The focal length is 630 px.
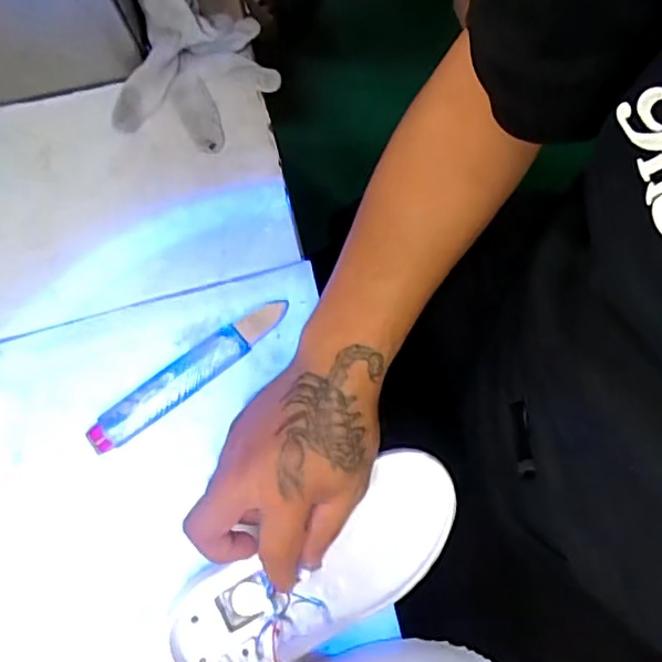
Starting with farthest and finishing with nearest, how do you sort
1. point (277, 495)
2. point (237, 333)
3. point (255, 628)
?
point (237, 333), point (255, 628), point (277, 495)

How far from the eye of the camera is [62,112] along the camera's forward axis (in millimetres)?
520

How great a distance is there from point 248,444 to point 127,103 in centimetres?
30.2

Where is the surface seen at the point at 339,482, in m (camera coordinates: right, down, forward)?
(0.006, 0.089, 0.384)

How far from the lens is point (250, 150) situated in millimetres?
508

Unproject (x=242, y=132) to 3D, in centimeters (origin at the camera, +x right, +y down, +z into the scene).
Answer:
(-7.2, -16.4, 51.3)

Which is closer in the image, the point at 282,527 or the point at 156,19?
the point at 282,527

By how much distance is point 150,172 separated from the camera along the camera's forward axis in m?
0.516

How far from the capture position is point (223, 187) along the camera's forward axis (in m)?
0.511

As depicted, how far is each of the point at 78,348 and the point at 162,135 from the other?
0.596ft

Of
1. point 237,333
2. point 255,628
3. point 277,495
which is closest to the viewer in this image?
point 277,495

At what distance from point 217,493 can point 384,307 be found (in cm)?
14.8

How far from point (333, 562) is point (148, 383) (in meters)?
0.179

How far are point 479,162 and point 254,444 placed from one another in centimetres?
21.7

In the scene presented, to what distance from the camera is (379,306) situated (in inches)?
15.36

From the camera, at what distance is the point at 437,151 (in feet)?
1.204

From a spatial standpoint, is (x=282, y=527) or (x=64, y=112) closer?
(x=282, y=527)

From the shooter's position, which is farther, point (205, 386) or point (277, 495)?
point (205, 386)

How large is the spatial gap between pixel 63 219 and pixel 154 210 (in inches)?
2.77

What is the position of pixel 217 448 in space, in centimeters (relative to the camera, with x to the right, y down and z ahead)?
(-8.0, 8.3, 46.8)

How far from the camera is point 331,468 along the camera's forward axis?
1.238 feet

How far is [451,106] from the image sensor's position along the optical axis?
36.8 cm

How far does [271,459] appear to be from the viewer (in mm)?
375
